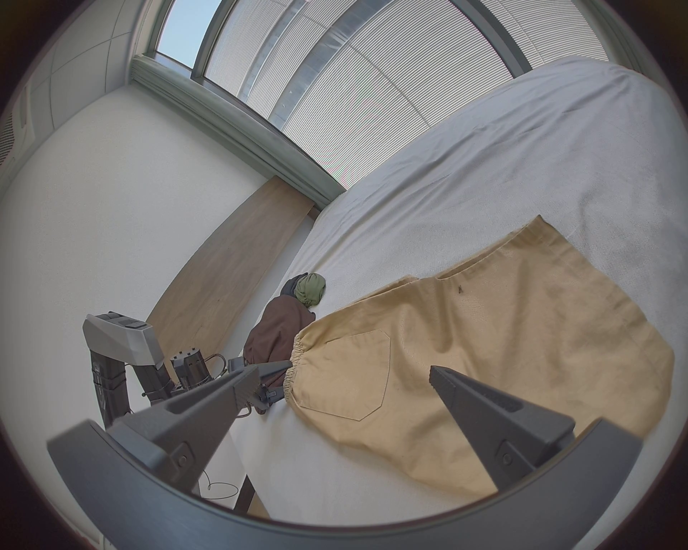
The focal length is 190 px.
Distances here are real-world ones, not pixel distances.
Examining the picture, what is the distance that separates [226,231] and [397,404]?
3.800ft

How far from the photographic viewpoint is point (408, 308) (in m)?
0.231

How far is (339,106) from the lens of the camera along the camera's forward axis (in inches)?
35.11

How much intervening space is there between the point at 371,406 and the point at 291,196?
4.674 feet

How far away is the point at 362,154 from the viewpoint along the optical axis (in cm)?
110.8

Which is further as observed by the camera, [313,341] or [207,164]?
[207,164]

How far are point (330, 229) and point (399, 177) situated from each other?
39.4 cm

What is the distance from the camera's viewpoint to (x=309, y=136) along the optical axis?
43.17 inches

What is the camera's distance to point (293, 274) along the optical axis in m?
0.876

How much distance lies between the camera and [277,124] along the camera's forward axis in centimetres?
106.7

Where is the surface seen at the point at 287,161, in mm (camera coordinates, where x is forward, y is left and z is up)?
(1137, 386, 788)

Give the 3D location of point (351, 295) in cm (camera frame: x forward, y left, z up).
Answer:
(40.3, -1.7, -4.5)

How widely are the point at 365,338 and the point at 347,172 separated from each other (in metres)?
1.281

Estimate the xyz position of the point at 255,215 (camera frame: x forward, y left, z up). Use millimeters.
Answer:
(1106, 569, 385)

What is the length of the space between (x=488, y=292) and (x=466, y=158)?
0.382m

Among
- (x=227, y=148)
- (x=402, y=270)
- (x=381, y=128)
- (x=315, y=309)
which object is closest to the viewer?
(x=402, y=270)

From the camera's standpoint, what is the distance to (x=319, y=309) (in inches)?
19.05

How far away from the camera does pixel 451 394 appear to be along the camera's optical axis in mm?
68

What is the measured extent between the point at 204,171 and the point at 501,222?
1561 millimetres

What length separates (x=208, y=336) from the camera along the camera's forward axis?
75.4cm

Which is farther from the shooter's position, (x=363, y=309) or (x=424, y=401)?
(x=363, y=309)

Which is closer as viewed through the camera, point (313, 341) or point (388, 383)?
point (388, 383)

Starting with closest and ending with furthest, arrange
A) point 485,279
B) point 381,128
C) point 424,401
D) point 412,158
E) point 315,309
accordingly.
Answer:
point 424,401 < point 485,279 < point 315,309 < point 412,158 < point 381,128
